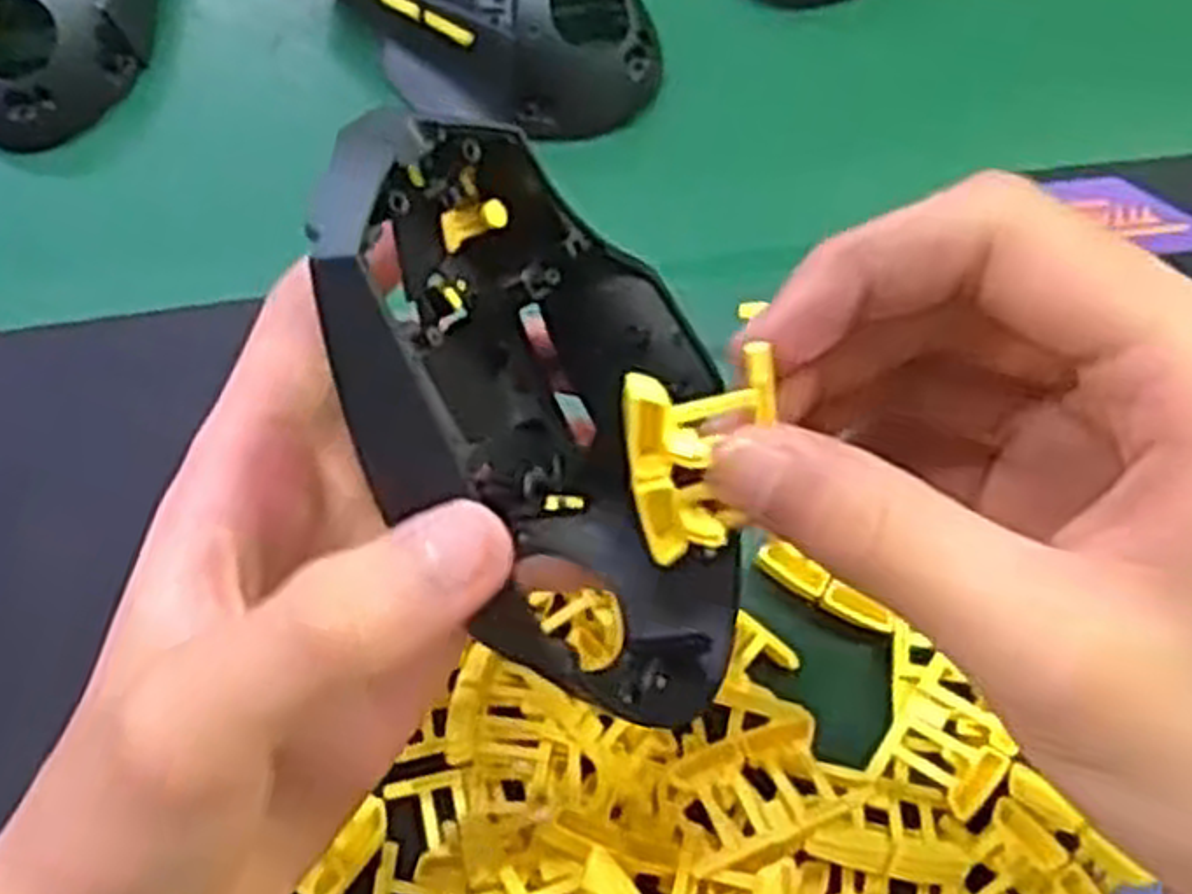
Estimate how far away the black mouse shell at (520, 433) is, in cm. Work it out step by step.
Opposite edges: (334, 148), (722, 678)
Physical size ≈ 12.0 cm
Size in pixels = √((722 − 334)² + (678 − 148)²) = 657 px
Focal length ≈ 1280 px
Distance = focal length × physical size / size in pixels = 1280 × 12.0 / 657 = 23.4 cm
